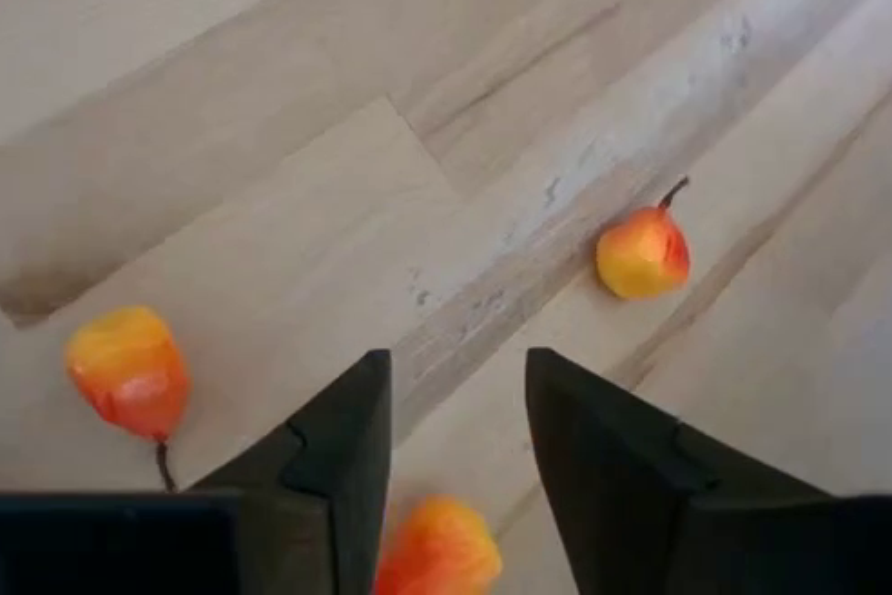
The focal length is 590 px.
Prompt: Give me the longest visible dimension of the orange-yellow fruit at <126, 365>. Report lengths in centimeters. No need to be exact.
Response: around 3 cm

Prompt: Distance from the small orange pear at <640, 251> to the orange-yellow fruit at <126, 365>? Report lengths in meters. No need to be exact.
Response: around 0.16 m

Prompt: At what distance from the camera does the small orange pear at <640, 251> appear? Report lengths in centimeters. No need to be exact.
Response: around 20 cm

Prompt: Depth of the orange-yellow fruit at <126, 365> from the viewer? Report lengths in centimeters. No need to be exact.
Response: around 14 cm

